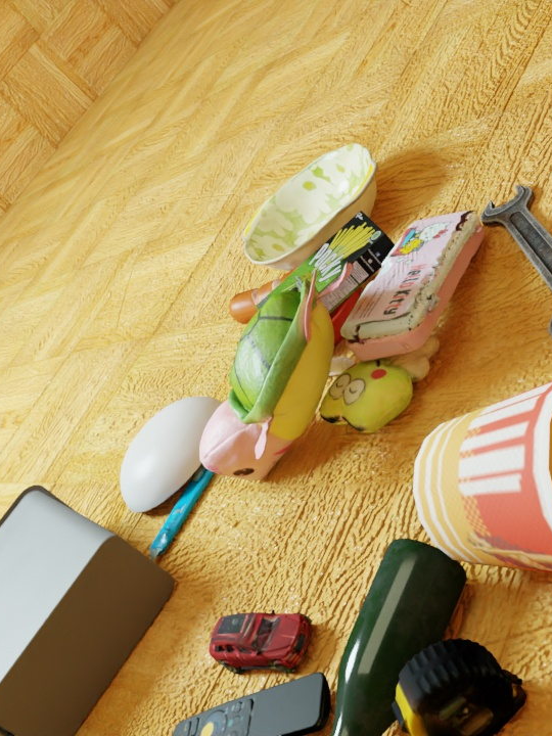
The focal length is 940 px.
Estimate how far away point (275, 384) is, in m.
0.781
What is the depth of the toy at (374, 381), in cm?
80.9
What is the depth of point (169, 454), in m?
0.973
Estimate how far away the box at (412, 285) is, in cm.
83.6
